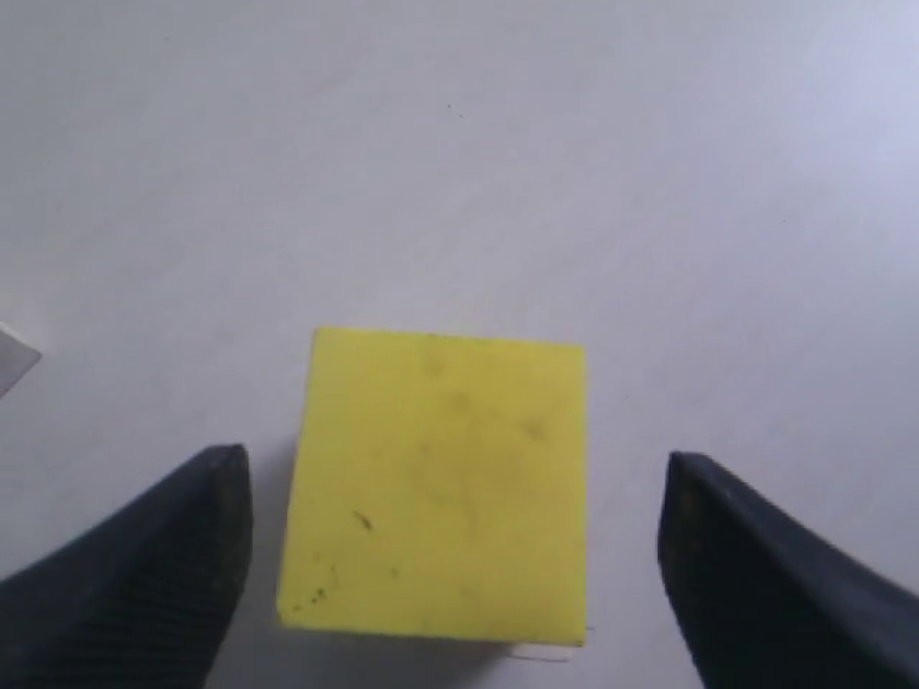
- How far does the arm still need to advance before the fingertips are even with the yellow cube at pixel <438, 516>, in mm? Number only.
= 16
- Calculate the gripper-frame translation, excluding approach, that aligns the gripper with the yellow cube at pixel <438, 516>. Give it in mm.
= left: 5 and down: 15
